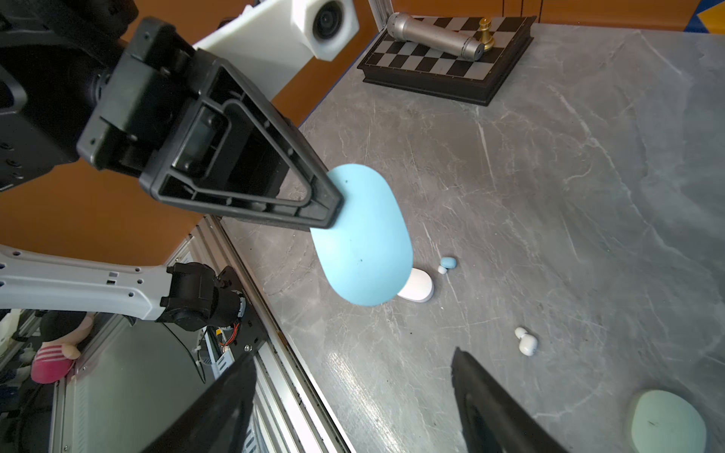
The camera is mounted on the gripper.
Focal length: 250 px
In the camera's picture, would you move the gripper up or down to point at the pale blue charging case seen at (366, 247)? Up
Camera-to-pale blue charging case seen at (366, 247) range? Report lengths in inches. Approx. 4 inches
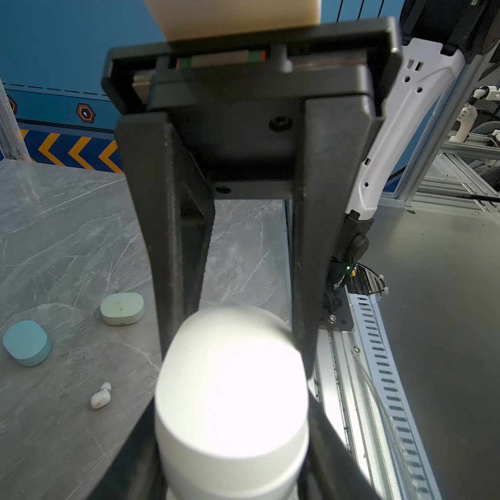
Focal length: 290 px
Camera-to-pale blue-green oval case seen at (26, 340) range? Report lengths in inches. Approx. 14 inches
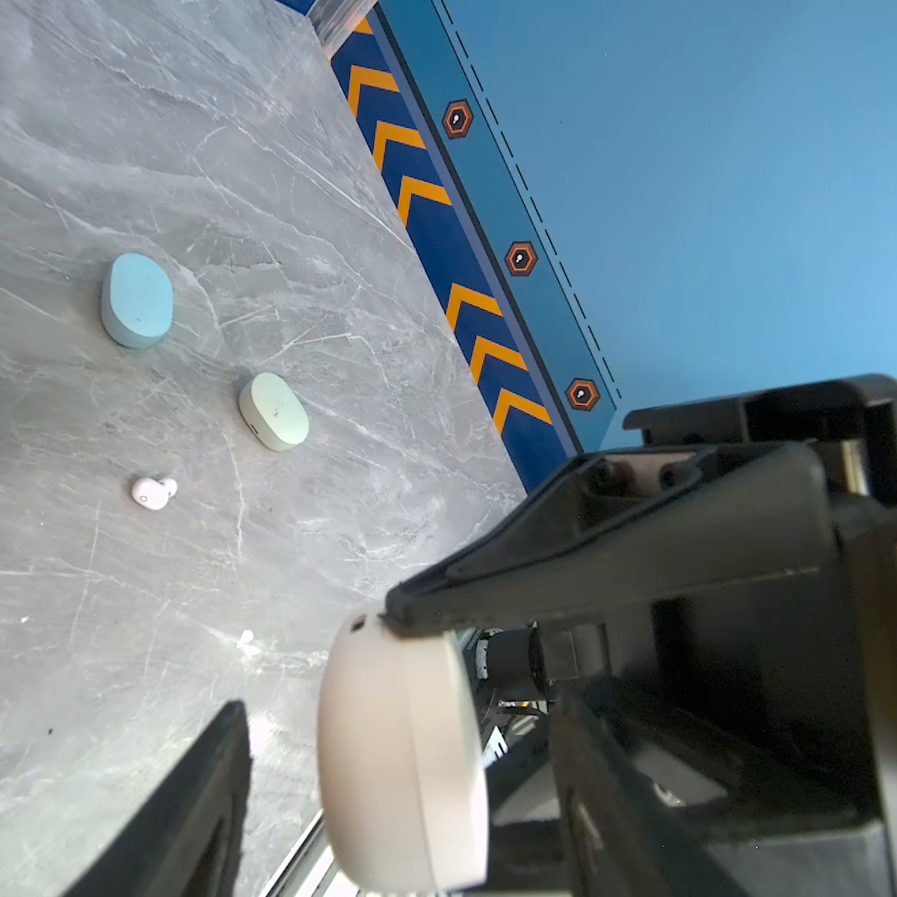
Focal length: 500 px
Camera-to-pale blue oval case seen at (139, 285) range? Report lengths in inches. Approx. 13 inches
